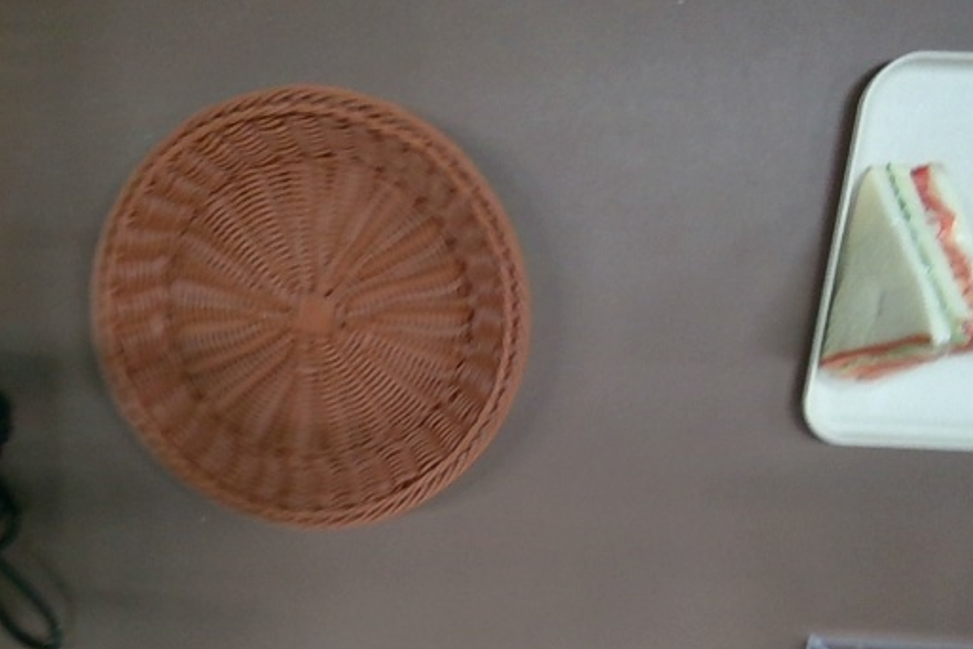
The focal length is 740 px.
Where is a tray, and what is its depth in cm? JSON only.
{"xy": [936, 407], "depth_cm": 54.6}
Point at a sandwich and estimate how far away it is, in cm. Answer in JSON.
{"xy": [905, 274], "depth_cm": 45.9}
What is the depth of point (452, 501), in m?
0.58
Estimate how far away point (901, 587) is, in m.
0.59
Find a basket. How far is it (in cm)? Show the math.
Pixel: (308, 302)
Edge pixels: (311, 88), (311, 524)
Span in the image = 524 − 88 = 436 px
Actual span ≈ 29.2 cm
Depth = focal length × actual span / span in the image = 740 × 29.2 / 436 = 49.6 cm
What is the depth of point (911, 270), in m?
0.46
